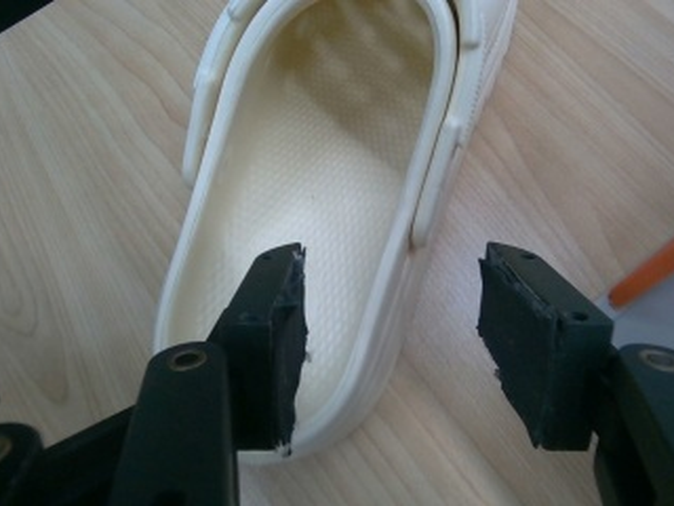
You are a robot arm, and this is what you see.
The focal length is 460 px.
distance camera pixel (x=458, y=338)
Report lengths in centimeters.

18.7 cm.

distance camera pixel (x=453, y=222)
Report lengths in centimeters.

20.2 cm.

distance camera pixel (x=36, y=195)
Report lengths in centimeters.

24.1 cm.

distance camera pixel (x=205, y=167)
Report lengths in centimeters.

15.6 cm.

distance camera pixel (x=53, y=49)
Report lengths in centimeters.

27.1 cm.

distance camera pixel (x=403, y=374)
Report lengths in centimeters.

18.5 cm.

